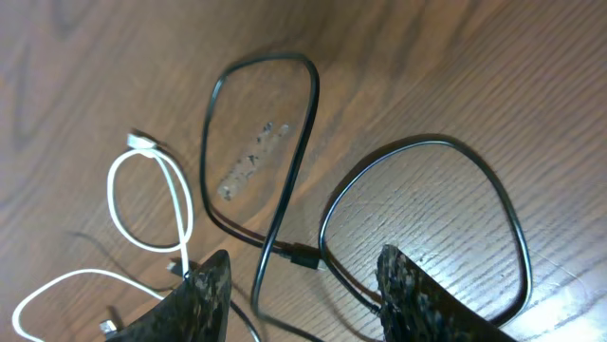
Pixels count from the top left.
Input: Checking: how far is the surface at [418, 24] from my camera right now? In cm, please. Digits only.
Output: 18.2
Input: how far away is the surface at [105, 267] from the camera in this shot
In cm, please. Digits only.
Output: 31.0
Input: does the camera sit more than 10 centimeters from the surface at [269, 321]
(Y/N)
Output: Y.
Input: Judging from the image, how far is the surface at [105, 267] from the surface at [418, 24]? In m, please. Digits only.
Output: 0.350
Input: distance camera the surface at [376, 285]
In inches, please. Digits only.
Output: 3.2
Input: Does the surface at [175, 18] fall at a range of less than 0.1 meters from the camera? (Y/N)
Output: N.
